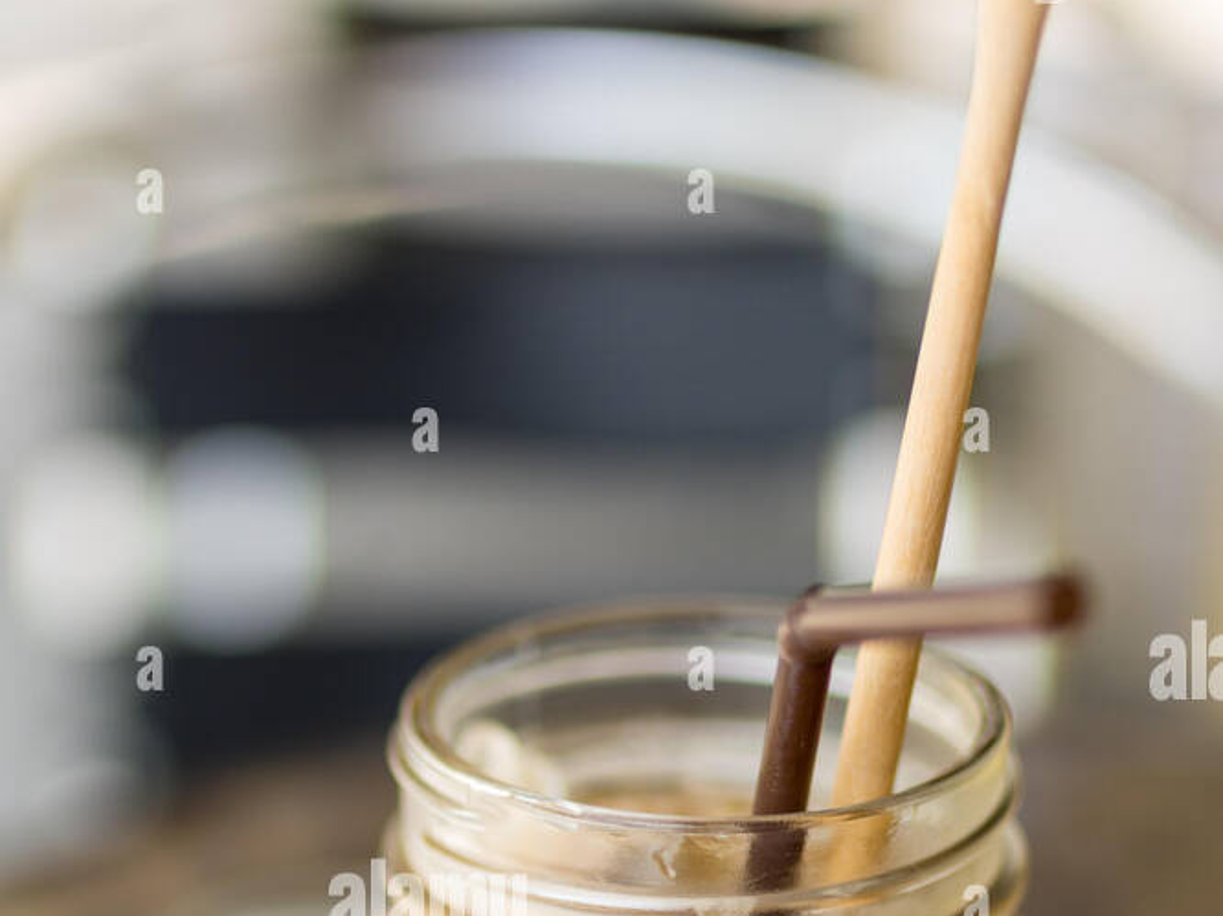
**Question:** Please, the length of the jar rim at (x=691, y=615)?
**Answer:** Somewhere around 2.9 in.

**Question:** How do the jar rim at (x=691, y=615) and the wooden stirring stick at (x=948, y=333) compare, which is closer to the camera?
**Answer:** It's the wooden stirring stick.

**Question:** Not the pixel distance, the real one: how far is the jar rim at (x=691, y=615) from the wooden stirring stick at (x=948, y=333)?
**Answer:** 3.3 in

